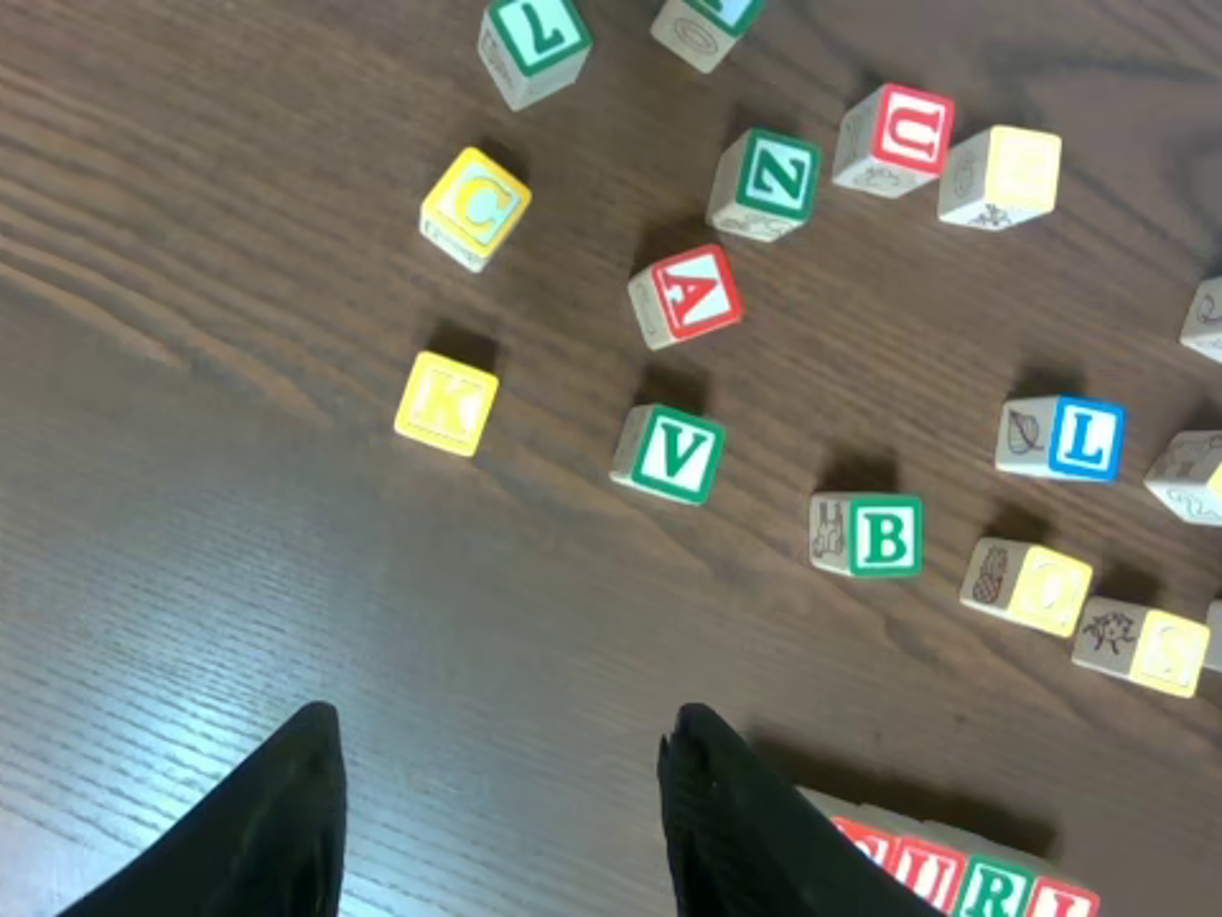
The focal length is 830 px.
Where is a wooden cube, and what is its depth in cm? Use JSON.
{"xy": [759, 205], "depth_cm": 30.6}
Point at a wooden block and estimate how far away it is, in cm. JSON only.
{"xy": [1218, 475], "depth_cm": 32.9}
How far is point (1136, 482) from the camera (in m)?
0.358
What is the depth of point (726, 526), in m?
0.336
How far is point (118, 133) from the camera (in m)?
0.307
